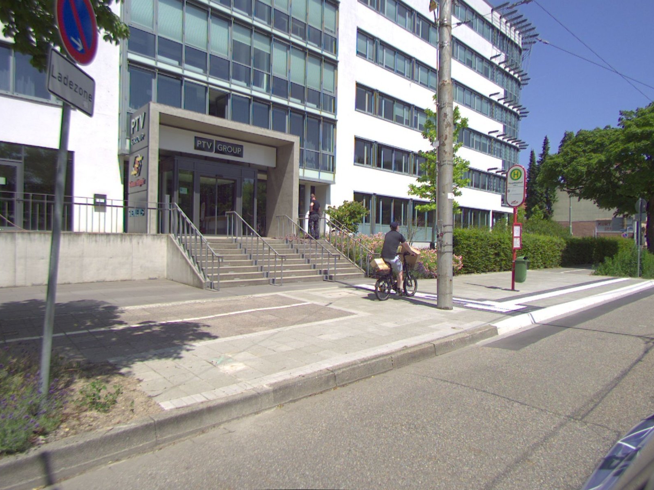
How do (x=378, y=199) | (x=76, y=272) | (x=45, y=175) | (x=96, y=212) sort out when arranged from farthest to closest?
(x=378, y=199)
(x=45, y=175)
(x=96, y=212)
(x=76, y=272)

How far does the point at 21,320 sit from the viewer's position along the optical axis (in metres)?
6.09

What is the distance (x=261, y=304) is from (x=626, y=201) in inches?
948

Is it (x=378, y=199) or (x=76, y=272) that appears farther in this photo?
(x=378, y=199)

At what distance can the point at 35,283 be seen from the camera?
9643 millimetres

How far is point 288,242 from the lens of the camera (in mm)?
14448

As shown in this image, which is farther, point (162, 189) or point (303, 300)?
point (162, 189)

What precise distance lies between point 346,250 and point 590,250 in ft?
69.2

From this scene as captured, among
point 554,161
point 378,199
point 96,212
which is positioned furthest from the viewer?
point 378,199

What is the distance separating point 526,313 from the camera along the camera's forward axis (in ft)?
27.2

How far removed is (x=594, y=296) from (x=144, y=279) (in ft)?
40.6

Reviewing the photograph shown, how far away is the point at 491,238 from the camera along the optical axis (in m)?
18.0

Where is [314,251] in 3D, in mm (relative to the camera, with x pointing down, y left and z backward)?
(227, 496, -14784)

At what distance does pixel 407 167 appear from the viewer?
27.8 metres

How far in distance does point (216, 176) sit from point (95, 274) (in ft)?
22.2

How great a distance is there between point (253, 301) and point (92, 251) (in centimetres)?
519

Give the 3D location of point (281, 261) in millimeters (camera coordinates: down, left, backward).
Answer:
(502, 1495, -13039)

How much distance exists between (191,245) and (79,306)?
393 centimetres

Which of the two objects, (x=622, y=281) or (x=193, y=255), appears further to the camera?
(x=622, y=281)

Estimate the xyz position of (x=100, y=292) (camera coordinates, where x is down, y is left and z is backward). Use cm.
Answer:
(102, 509, -885)

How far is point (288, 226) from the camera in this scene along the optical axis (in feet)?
57.5

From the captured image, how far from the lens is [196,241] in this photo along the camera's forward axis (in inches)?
429

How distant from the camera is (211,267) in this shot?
432 inches
